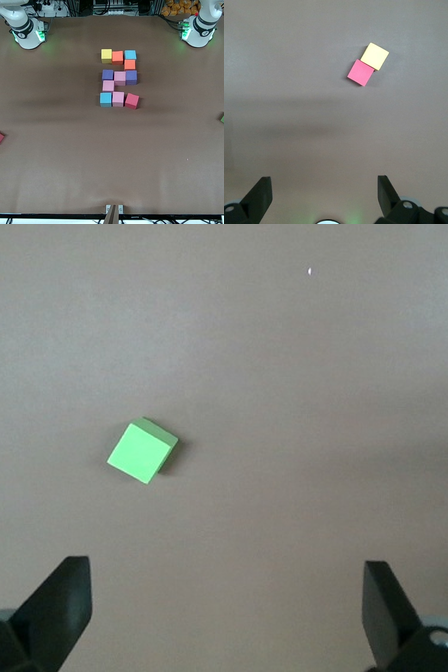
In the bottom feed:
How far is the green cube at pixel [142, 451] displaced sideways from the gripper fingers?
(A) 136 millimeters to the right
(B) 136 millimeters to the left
B
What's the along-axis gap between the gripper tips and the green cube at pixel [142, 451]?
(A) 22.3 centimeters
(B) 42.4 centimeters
B
